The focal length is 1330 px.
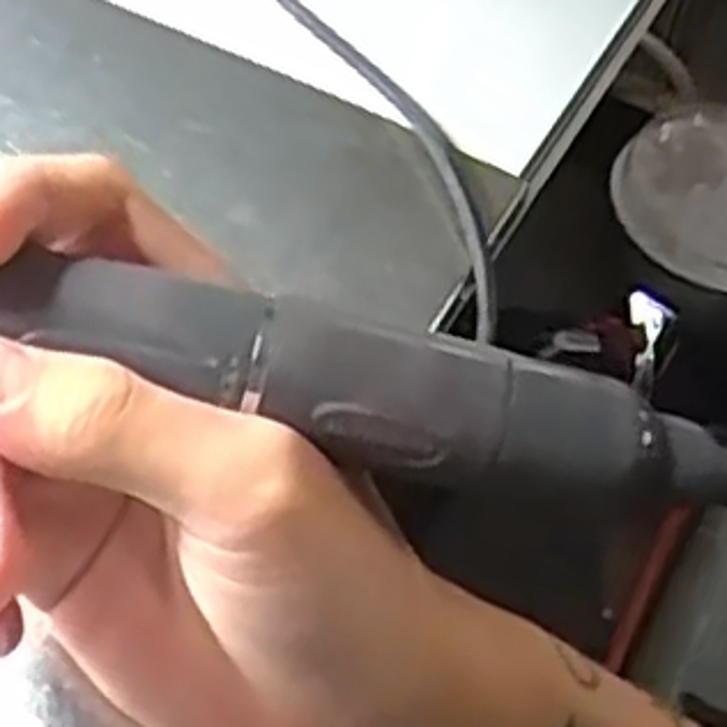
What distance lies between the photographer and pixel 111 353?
0.219 metres

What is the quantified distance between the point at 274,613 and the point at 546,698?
0.256 feet

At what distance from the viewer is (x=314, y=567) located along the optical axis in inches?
8.66

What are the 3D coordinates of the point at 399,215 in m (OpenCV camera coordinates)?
(0.009, -0.040, 0.353)

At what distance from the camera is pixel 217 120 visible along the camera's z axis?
37.0cm

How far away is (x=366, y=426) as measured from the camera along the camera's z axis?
0.228 m

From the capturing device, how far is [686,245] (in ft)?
1.656

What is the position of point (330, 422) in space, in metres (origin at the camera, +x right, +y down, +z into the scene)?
(-0.006, 0.010, 0.227)

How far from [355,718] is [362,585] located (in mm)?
29

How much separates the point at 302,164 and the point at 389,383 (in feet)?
0.472

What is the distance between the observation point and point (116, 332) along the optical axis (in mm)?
221

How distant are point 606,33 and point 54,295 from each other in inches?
14.17

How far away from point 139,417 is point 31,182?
45mm

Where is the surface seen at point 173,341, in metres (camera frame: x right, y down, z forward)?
(-0.032, -0.004, 0.222)

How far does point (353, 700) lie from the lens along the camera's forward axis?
0.784 ft

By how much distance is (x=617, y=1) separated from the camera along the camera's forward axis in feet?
1.661

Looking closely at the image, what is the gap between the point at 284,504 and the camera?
21.3 cm
